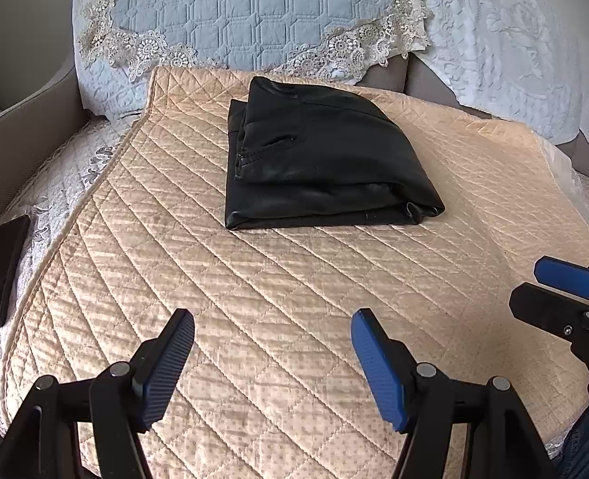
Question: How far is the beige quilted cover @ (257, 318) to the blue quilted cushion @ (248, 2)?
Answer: Roughly 52.2 cm.

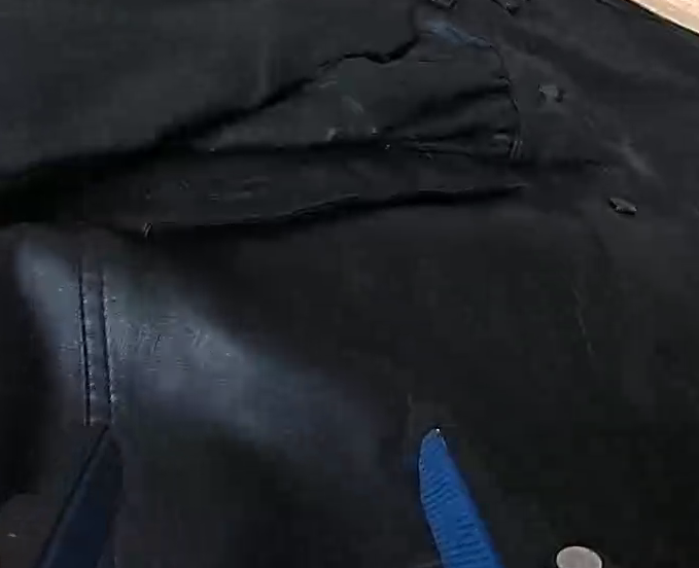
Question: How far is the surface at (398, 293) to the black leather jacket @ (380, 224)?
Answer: Roughly 2.7 cm.

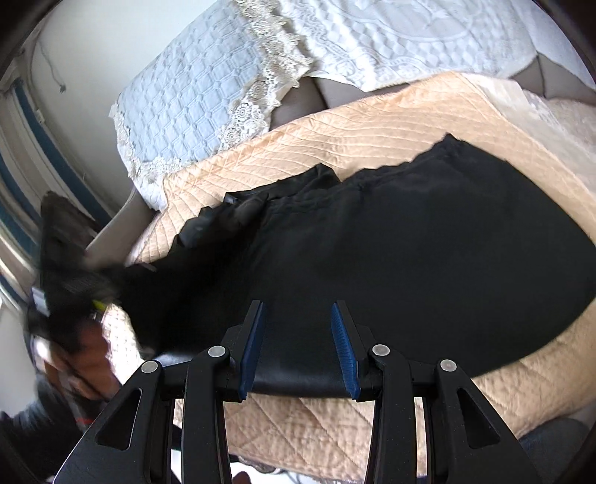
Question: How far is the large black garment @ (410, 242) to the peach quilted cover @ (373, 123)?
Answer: Roughly 34.7 cm.

